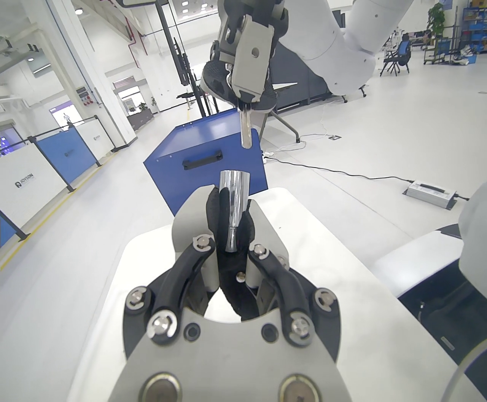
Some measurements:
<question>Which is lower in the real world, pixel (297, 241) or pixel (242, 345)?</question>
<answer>pixel (297, 241)</answer>
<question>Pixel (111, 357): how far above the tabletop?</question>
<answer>25 mm</answer>
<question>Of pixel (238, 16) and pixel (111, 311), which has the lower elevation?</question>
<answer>pixel (111, 311)</answer>
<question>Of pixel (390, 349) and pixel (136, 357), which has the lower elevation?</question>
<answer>pixel (390, 349)</answer>
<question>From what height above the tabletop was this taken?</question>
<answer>354 mm</answer>
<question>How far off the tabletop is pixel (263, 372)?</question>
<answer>286 mm</answer>
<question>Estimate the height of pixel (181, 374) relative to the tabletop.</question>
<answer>291 mm</answer>
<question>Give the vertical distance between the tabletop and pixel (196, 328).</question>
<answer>290 mm</answer>
